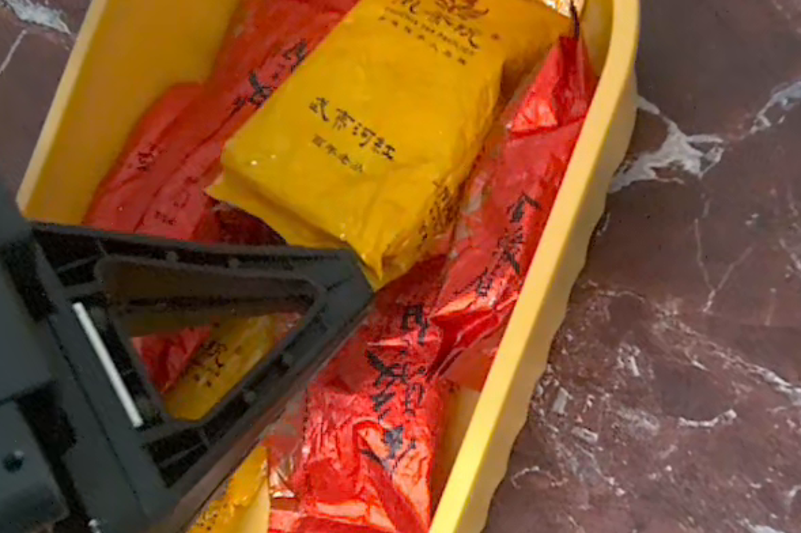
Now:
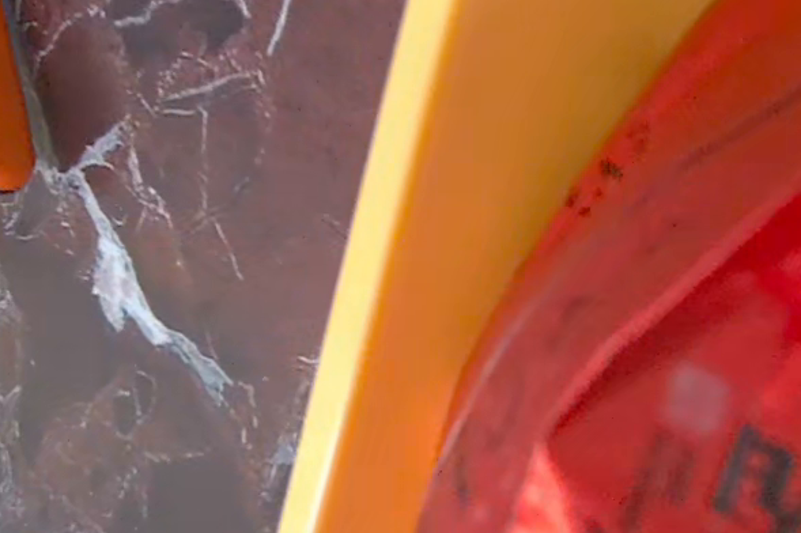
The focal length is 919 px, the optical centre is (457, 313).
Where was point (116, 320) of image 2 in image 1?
out of view
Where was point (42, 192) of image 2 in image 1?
out of view
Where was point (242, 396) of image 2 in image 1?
out of view
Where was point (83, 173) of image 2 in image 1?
out of view
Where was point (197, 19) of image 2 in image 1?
out of view
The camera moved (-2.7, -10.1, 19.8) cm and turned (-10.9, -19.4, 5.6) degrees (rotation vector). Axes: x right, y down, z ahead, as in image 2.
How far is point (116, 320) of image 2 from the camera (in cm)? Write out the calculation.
Same point in image 1: out of view, so can't triangulate
Depth by eye ≈ 25.5 cm
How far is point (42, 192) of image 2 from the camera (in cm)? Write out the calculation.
Same point in image 1: out of view, so can't triangulate
Depth by eye ≈ 27.8 cm
